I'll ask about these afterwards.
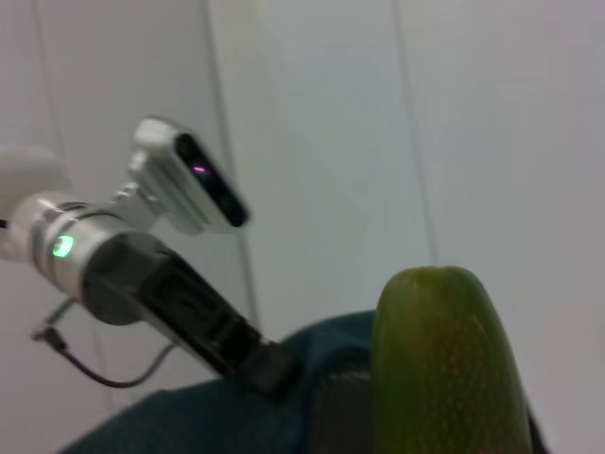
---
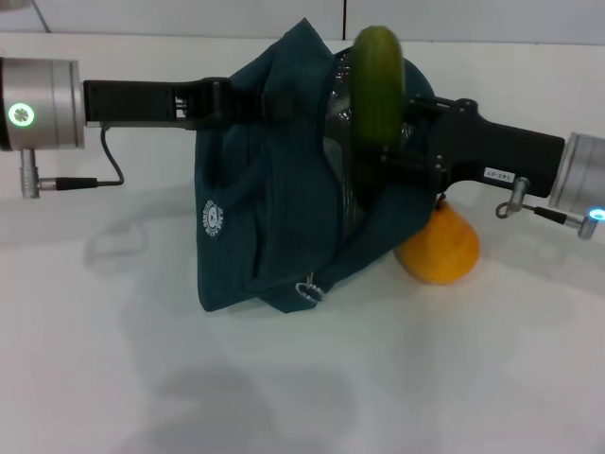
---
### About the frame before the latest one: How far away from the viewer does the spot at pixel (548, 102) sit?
0.401 m

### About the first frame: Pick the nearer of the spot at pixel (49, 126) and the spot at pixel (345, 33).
the spot at pixel (345, 33)

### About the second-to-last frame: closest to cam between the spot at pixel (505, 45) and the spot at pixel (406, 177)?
the spot at pixel (505, 45)

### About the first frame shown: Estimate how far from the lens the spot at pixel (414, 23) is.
0.501 m

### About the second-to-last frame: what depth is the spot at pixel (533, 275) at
0.441 m

